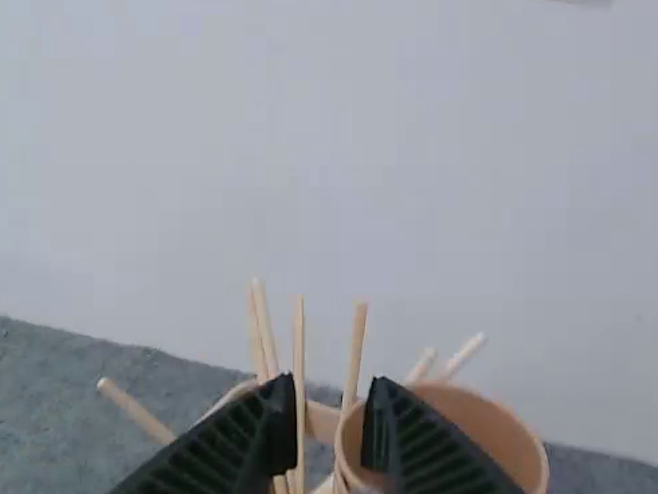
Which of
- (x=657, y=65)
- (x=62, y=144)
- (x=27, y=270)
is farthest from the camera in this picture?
(x=27, y=270)

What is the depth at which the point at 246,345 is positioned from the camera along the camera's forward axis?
0.538 metres

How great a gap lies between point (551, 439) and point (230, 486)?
450mm

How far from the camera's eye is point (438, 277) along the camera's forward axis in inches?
17.90

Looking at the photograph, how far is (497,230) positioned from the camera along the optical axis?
426 mm

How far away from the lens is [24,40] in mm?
458

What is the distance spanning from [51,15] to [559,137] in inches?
14.23

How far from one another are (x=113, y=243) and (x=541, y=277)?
35.3cm

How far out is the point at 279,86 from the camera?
1.397 feet

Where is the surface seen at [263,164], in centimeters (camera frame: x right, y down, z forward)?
(-4.9, -6.2, 45.6)

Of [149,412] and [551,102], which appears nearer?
[551,102]

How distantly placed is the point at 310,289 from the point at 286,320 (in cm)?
4.0

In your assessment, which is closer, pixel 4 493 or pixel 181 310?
pixel 4 493

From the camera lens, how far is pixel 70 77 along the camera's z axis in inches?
18.22

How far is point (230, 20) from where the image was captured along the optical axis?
1.361 ft

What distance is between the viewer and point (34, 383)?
20.88 inches

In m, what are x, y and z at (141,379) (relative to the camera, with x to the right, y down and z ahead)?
(-0.166, 0.117, 0.535)

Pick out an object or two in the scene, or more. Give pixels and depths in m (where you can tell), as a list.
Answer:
- cup (472, 435)
- pale wall (305, 112): 0.429 m
- chopsticks (300, 355)
